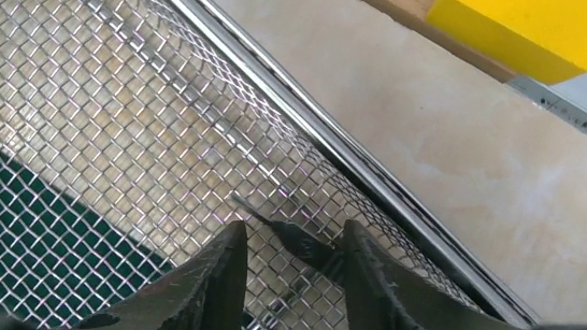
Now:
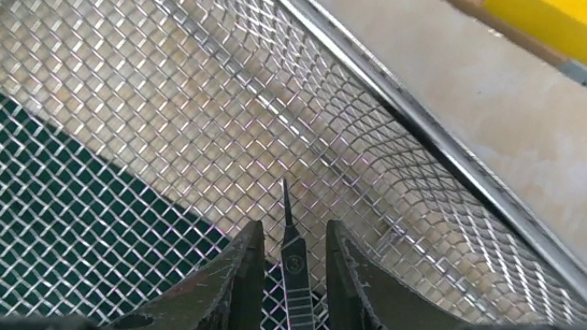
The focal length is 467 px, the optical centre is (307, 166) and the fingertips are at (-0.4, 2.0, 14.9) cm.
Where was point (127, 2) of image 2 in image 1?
[63, 10]
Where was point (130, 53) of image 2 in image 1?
[65, 61]
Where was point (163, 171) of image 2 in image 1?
[118, 201]
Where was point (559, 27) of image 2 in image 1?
[500, 40]
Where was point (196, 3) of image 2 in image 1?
[131, 10]
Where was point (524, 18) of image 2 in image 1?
[466, 31]
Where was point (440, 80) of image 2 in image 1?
[380, 95]
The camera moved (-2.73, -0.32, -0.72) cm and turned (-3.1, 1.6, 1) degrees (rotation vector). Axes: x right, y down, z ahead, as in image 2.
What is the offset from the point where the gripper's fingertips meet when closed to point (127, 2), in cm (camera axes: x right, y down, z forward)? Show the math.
Same point in image 1: (63, 10)
Lens distortion: small
Without the rotation = (63, 10) rotated by (3.1, -1.6, -1) degrees = (38, -17)
Parallax in x = 38 − 127 = -89 px
Pixels from centre = 38 − 307 = -269 px
Depth = (focal length × move right − pixels from centre × move ahead) / parallax = (467 × (-2.73) − (-269) × (-0.72)) / (-89) = (-1274.91 − 193.68) / (-89) = -1468.59 / (-89) = 16.5 cm
Right of the camera = (x − centre x) × depth / focal length = (127 − 307) × 16.5 / 467 = -6.4 cm
Down from the camera = (y − centre y) × depth / focal length = (2 − 166) × 16.5 / 467 = -5.8 cm
From the fingertips = (right, down, depth) − fingertips = (-6.4, -5.8, 16.5) − (-0.4, 2.0, 14.9) = (-6.0, -7.8, 1.6) cm
Is that point where the fingertips would close? no
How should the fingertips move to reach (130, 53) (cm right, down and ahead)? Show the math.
Same point in image 1: (65, 61)
Lens distortion: small
Without the rotation = (65, 61) rotated by (3.1, -1.6, -1) degrees = (43, 37)
Parallax in x = 43 − 130 = -87 px
Pixels from centre = 43 − 307 = -264 px
Depth = (focal length × move right − pixels from centre × move ahead) / parallax = (467 × (-2.73) − (-264) × (-0.72)) / (-87) = (-1274.91 − 190.08) / (-87) = -1464.99 / (-87) = 16.8 cm
Right of the camera = (x − centre x) × depth / focal length = (130 − 307) × 16.8 / 467 = -6.4 cm
Down from the camera = (y − centre y) × depth / focal length = (53 − 166) × 16.8 / 467 = -4.1 cm
From the fingertips = (right, down, depth) − fingertips = (-6.4, -4.1, 16.8) − (-0.4, 2.0, 14.9) = (-6.0, -6.1, 1.9) cm
Is that point where the fingertips would close? no
